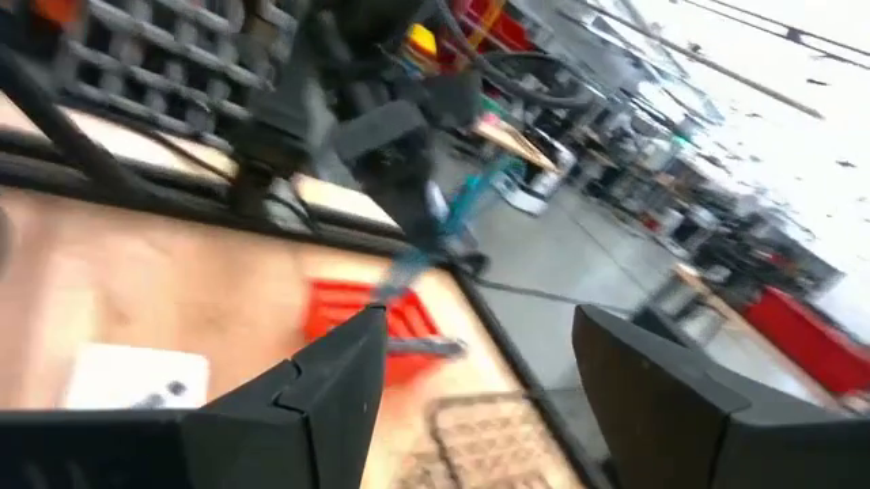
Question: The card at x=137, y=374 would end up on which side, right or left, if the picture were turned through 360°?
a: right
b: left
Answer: b

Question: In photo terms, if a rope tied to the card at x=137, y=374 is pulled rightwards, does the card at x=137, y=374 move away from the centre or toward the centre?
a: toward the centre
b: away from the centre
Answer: a

